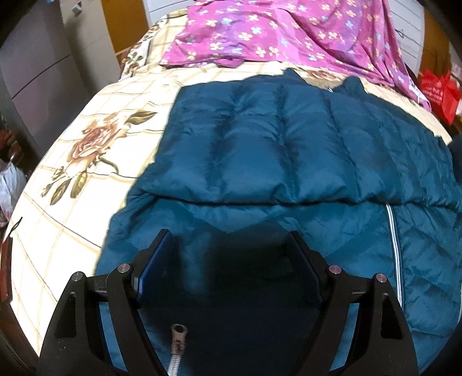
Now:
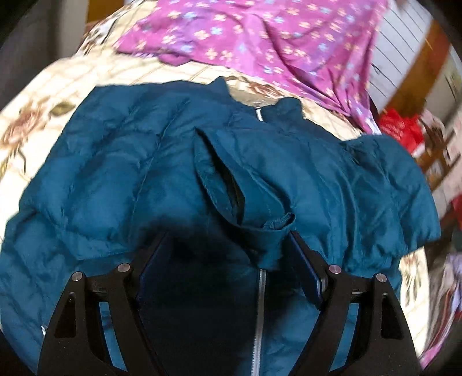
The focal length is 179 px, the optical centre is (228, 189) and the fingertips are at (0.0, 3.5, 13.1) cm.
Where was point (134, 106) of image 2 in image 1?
[237, 96]
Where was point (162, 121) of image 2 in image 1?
[274, 105]
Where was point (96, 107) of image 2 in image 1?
[200, 100]
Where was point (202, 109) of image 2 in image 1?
[300, 91]
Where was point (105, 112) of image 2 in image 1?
[211, 103]
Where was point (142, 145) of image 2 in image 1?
[269, 124]
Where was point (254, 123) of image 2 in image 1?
[344, 100]
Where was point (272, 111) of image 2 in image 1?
[344, 89]
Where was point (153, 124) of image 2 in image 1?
[267, 107]
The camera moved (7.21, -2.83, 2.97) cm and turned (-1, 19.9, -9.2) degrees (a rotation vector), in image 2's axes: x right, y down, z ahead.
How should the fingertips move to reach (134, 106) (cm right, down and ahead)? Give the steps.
In image 1: (237, 96)
Lens distortion: too large to triangulate
Depth by eye ≈ 18.1 cm
Right of the camera ≈ -11.7 cm
Down from the camera ≈ -10.2 cm
Offset = (right, down, depth) - fingertips = (-11.7, -10.2, 18.1) - (0.0, 3.5, 13.1) = (-11.7, -13.7, 5.0) cm
Between the fingers? no
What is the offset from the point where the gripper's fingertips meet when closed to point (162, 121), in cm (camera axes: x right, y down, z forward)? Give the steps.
In image 1: (274, 105)
Lens distortion: too large to triangulate
Depth by eye ≈ 17.4 cm
Right of the camera ≈ -7.2 cm
Down from the camera ≈ -7.3 cm
Offset = (right, down, depth) - fingertips = (-7.2, -7.3, 17.4) - (0.0, 3.5, 13.1) = (-7.2, -10.8, 4.3) cm
Between the fingers? no
